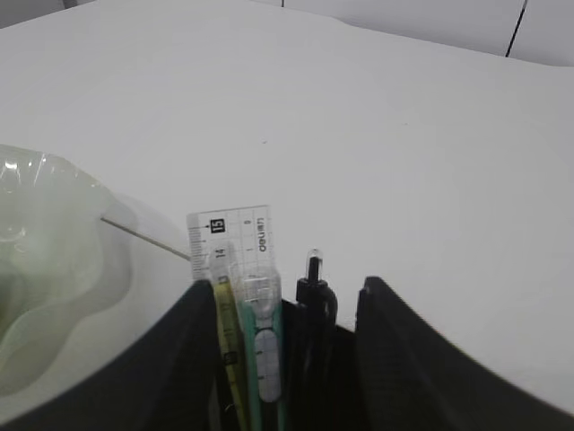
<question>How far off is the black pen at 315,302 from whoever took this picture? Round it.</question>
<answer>17 cm.</answer>
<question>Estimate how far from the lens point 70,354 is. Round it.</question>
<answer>26 cm.</answer>
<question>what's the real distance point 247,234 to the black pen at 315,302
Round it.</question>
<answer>4 cm.</answer>
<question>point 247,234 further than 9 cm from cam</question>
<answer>Yes.</answer>
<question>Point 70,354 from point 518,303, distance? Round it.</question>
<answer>29 cm.</answer>
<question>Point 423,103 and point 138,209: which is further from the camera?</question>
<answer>Point 423,103.</answer>
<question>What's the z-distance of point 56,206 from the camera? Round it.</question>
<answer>33 cm.</answer>
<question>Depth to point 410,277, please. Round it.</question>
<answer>32 cm.</answer>
